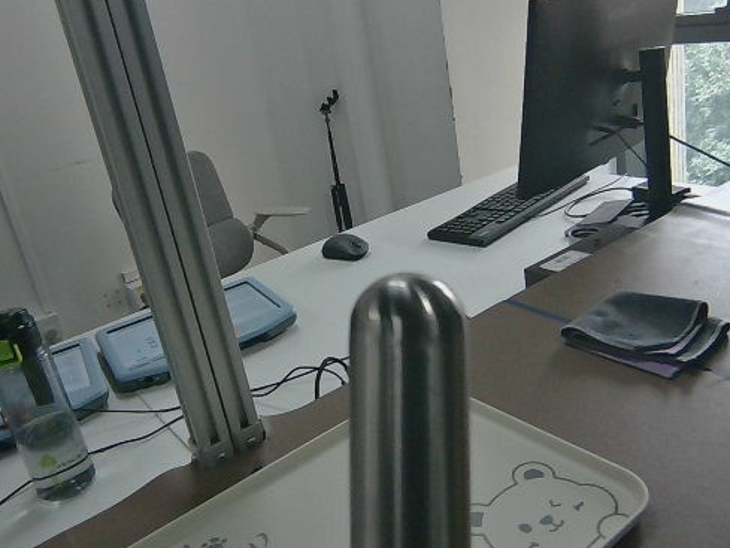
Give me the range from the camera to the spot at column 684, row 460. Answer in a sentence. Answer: From the viewpoint of this photo, the spot at column 684, row 460 is 571mm away.
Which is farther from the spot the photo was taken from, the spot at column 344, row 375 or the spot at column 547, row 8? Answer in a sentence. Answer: Checking the spot at column 344, row 375 against the spot at column 547, row 8, the farther from the camera turns out to be the spot at column 547, row 8.
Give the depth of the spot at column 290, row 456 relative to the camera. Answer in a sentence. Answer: The distance from the camera to the spot at column 290, row 456 is 641mm.
